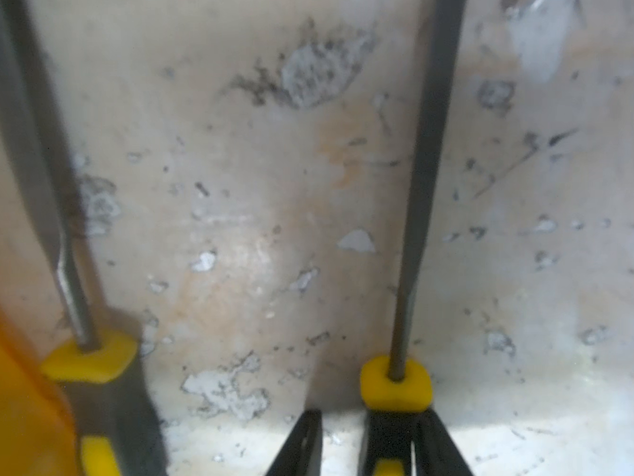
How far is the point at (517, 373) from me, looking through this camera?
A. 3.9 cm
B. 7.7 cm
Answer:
B
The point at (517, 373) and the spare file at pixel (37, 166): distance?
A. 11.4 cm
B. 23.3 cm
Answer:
A
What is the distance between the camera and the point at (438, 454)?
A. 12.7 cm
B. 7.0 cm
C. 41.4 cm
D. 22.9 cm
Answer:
B
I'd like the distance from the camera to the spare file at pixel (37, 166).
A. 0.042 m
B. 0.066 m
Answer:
B
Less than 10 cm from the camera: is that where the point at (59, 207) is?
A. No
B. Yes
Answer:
B
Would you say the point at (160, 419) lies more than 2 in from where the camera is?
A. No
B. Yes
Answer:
B
